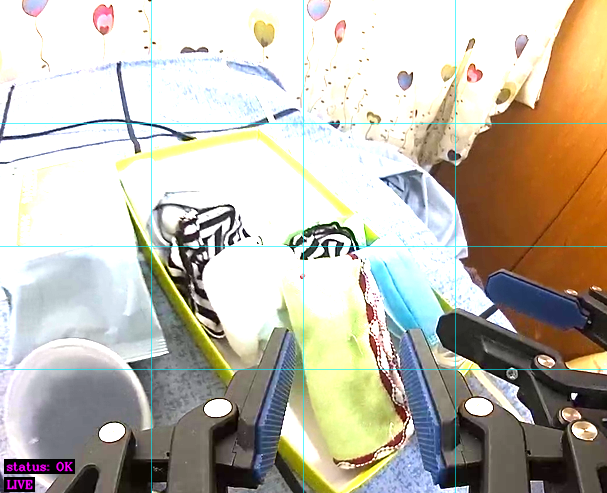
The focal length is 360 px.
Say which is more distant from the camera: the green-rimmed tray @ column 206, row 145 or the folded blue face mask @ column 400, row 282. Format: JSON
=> {"answer": "green-rimmed tray"}
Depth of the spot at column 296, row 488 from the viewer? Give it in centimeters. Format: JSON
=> {"answer_cm": 16.7}
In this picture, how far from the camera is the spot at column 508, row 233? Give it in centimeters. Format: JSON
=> {"answer_cm": 89.5}
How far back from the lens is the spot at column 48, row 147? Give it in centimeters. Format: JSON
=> {"answer_cm": 29.6}
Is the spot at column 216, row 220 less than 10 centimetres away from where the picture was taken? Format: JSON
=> {"answer": false}
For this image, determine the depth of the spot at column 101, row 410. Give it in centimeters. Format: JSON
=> {"answer_cm": 12.4}
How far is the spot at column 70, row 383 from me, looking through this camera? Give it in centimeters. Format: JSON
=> {"answer_cm": 12.5}
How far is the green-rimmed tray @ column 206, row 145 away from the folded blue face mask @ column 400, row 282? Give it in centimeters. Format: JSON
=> {"answer_cm": 20.8}
